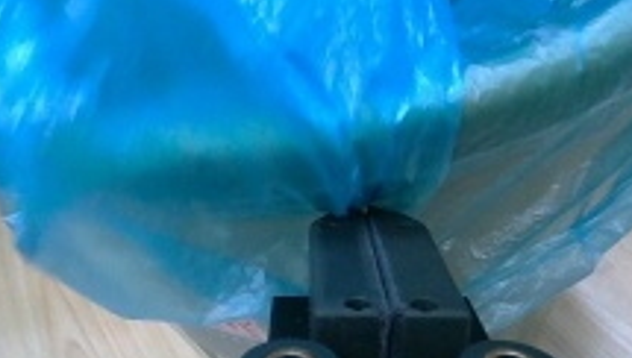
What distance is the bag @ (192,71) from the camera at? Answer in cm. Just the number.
9.8

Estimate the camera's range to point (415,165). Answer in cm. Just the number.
10.3

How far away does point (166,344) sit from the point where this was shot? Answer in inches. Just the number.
11.5

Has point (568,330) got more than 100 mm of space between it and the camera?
yes

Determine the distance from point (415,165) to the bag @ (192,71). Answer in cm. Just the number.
3.8

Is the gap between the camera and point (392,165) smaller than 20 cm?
yes

